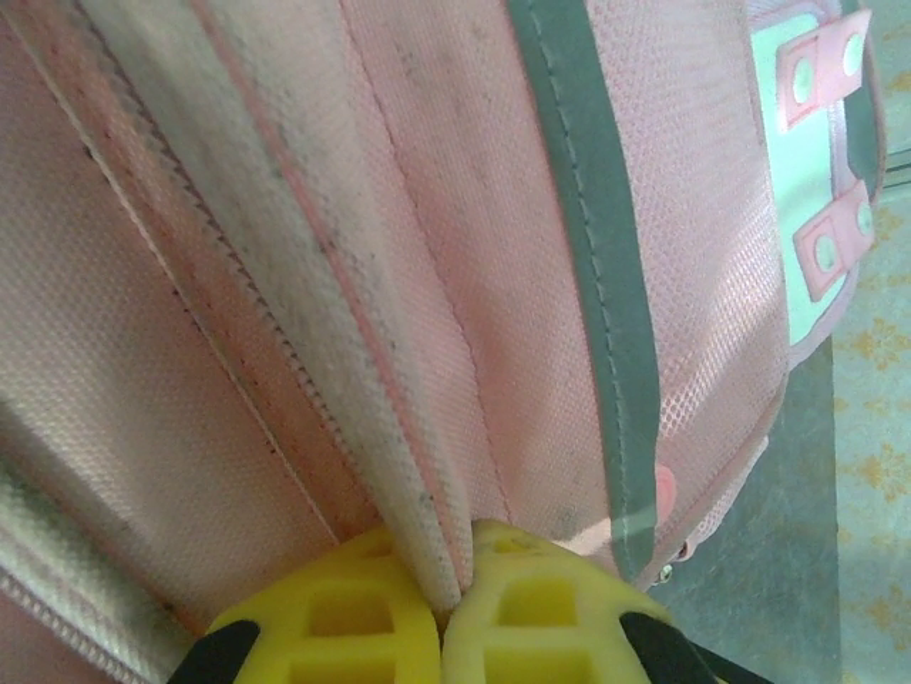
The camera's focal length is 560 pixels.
What's the horizontal offset of the bag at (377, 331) from the tool tip in this view in centimetres? No need to be exact. Format: JSON Count right as positive.
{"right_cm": -1}

